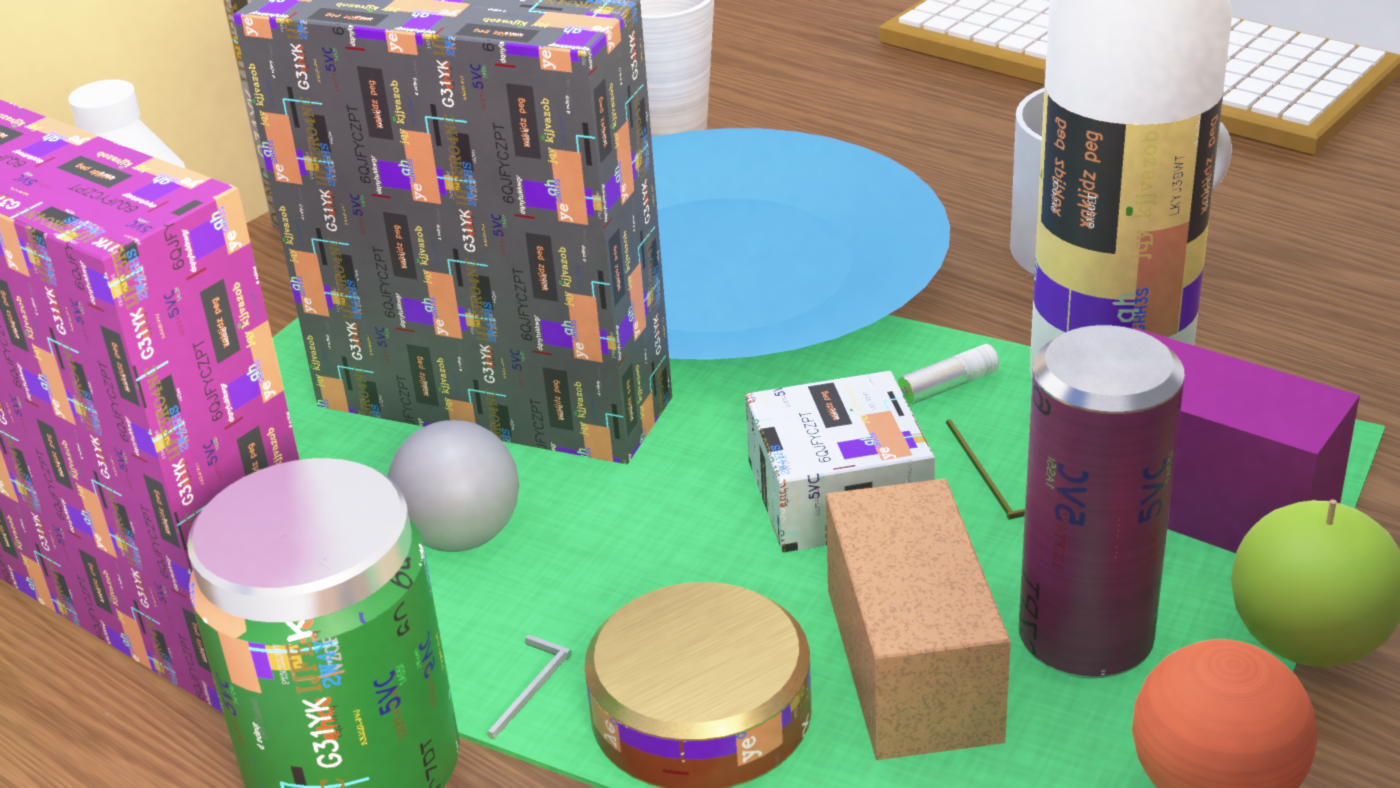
[INFO] the ball at column 456, row 484 depth value: 76.1 cm
[INFO] lens-to-box at column 916, row 620 distance: 66.6 cm
[INFO] depth of the hex key at column 535, row 683: 72.0 cm
[INFO] Euclidean distance the hex key at column 535, row 683 to point column 494, row 259: 19.2 cm
[INFO] point column 550, row 398 depth: 83.5 cm
[INFO] point column 1240, row 223 to point column 494, row 259 depth separation: 19.3 cm
